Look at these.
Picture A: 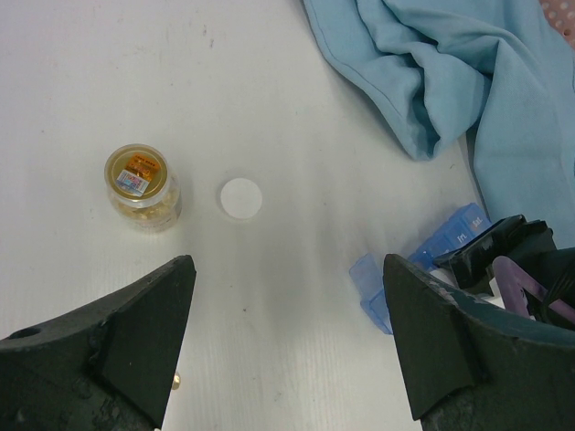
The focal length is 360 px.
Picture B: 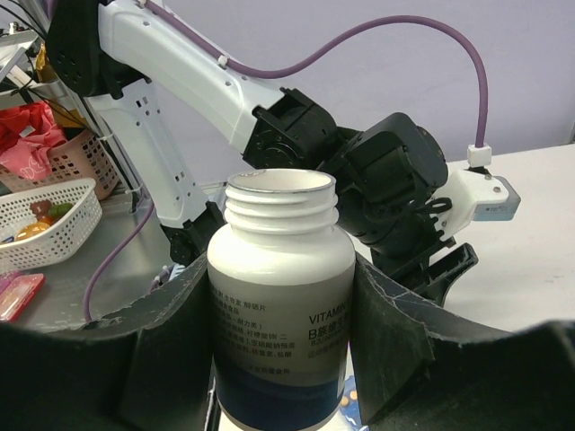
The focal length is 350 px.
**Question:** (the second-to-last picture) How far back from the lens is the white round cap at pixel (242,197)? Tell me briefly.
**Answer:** About 13.3 inches from the camera.

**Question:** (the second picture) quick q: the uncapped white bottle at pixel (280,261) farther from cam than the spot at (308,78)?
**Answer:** no

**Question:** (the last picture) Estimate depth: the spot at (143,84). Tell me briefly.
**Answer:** 15.9 inches from the camera.

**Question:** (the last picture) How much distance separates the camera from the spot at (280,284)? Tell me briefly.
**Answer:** It's roughly 3.8 inches from the lens.

